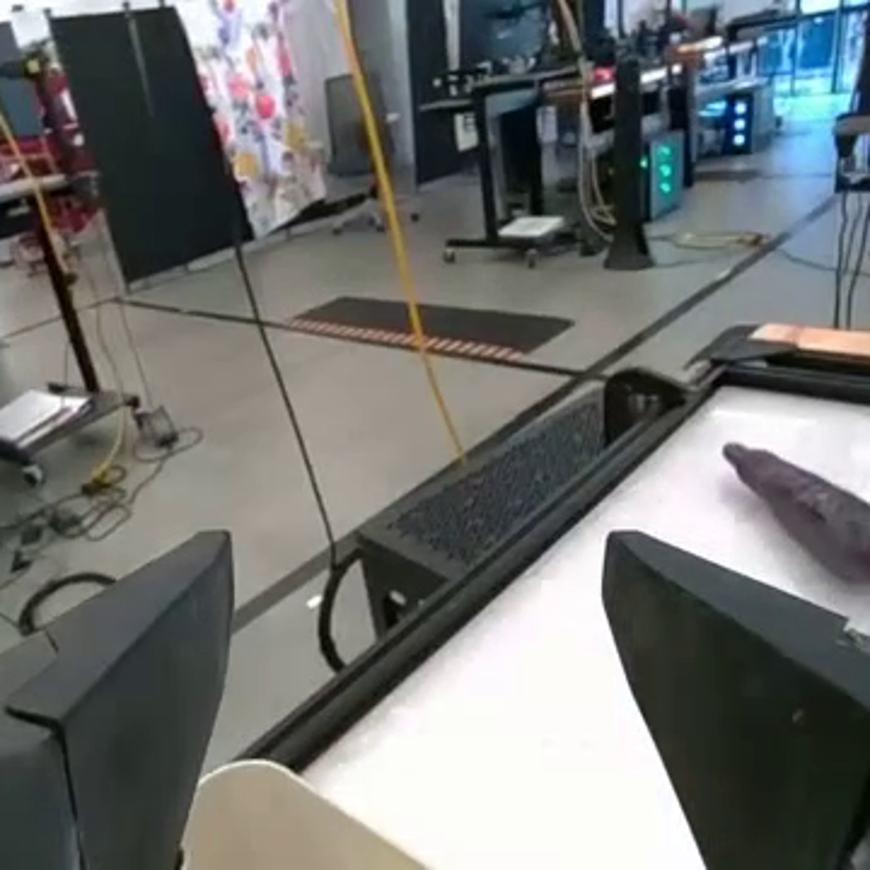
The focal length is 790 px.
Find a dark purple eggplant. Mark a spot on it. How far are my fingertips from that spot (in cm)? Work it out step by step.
Where the fingertips would meet: pixel (427, 580), depth ≈ 11.0 cm
Dark purple eggplant: pixel (839, 528), depth ≈ 46.1 cm
Forward = object depth − fingertip depth = 46.1 − 11.0 = 35.1 cm
Right of the fingertips ≈ 27.8 cm
Down from the fingertips ≈ 3.1 cm
Straight-line distance = √(forward² + right² + down²) = √(35.1² + 27.8² + 3.1²) = 44.9 cm
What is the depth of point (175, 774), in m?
0.08
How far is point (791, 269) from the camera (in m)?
3.60
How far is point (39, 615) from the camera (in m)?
2.13
